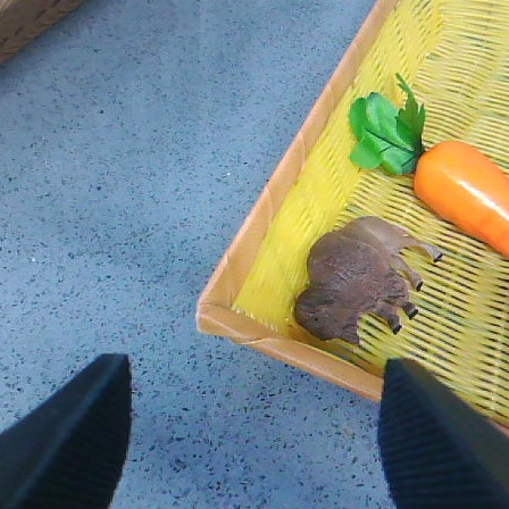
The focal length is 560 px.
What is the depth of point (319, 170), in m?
0.299
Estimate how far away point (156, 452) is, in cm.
27.3
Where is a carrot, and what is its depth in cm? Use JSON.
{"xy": [459, 182], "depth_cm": 32.4}
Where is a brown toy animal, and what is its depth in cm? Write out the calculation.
Location: (356, 264)
Edges: (308, 260), (414, 307)
Size in the image = √((414 - 308)² + (307 - 260)²) = 116 px
Actual size ≈ 5.7 cm
Depth = focal length · actual size / size in the image = 560 · 5.7 / 116 = 27.5 cm
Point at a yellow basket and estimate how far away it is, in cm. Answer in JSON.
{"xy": [505, 74], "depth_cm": 43.3}
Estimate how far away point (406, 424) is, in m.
0.107
